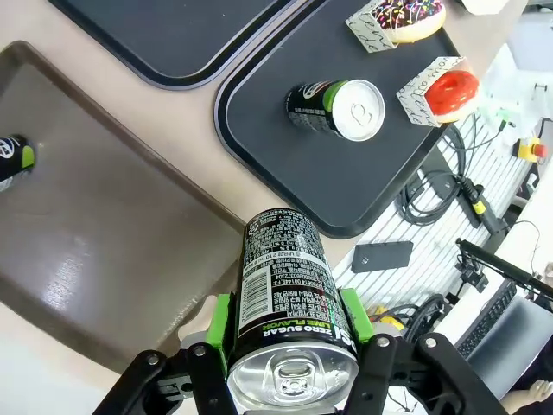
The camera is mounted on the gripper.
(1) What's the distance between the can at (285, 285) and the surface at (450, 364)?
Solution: 2.8in or so.
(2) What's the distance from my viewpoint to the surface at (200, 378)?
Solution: Roughly 3.5in.
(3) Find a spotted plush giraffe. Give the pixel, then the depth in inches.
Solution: This image doesn't seem to have a spotted plush giraffe in it.
